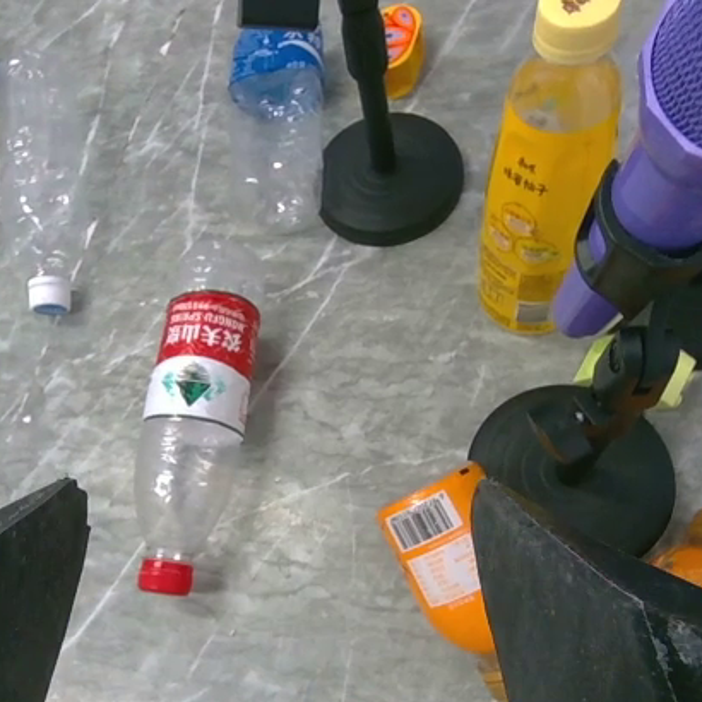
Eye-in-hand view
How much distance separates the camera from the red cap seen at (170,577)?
about 38.8 cm
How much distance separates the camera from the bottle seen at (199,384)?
about 40.6 cm
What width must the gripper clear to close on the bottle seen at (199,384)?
about 6.2 cm
